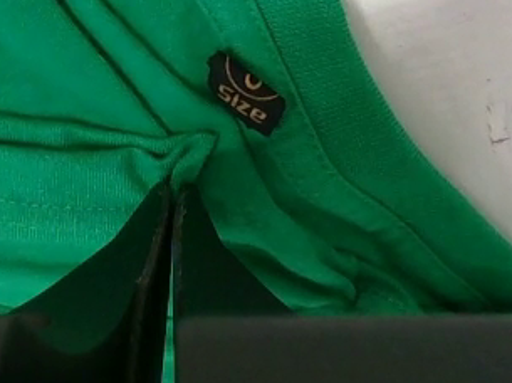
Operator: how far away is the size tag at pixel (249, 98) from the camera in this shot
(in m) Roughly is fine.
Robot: 0.13 metres
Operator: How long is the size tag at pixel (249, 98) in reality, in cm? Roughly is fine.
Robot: 2 centimetres
